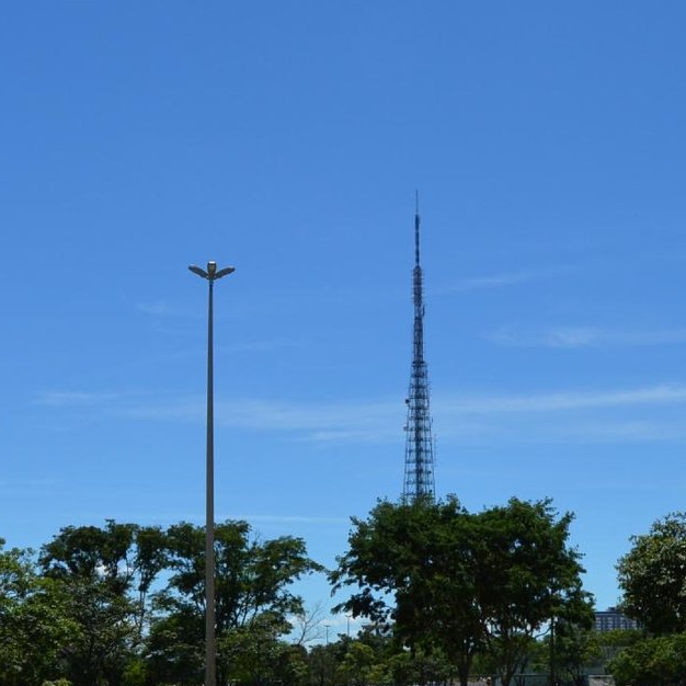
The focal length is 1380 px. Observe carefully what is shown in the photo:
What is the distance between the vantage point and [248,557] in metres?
63.2

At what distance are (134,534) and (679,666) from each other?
89.8ft

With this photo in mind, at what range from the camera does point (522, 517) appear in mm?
44948

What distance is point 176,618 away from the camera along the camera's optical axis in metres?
59.7

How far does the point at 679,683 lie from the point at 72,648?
2521 cm

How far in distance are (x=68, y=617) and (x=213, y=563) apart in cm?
1065

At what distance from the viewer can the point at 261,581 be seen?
62924 millimetres

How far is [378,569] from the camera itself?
46506 millimetres

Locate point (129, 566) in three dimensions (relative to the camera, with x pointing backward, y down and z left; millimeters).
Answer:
(-71112, 11596, 11073)

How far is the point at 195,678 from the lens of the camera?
206 feet

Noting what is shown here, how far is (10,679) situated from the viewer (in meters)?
50.0

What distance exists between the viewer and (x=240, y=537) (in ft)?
207

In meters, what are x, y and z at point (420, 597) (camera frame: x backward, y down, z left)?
(-44.99, 8.42, -2.55)

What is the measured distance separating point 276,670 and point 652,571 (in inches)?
960

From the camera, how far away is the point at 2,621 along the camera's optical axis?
4040 cm

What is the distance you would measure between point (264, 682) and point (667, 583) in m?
36.1

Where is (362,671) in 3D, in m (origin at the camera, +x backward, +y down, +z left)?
(-77.03, 18.62, -1.08)
